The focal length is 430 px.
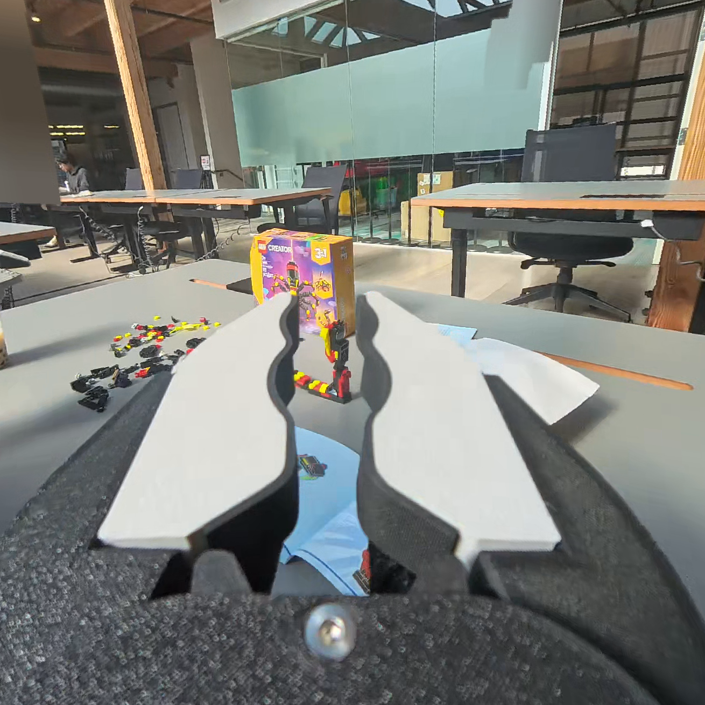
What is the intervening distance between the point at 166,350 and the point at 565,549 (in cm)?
62.6

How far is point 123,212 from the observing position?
146.80 inches

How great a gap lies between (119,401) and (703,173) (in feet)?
8.329

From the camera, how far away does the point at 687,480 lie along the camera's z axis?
0.350 meters

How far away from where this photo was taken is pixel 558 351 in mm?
562

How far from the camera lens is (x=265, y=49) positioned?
4757 mm

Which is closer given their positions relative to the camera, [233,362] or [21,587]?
[21,587]

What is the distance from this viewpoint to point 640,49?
3290 millimetres

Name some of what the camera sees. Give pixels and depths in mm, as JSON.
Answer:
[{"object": "box", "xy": [302, 282], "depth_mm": 617}]

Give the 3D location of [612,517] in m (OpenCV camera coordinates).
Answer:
(0.040, 0.025, 0.070)

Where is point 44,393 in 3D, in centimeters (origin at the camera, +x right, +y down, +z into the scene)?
(-37.8, 4.8, 51.3)

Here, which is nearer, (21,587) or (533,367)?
(21,587)

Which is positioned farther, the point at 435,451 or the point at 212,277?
the point at 212,277

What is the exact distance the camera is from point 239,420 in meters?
0.081

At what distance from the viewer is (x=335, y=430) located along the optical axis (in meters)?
0.423

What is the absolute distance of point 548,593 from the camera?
6.0 cm

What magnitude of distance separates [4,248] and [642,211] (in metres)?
2.504

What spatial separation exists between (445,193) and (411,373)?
2154mm
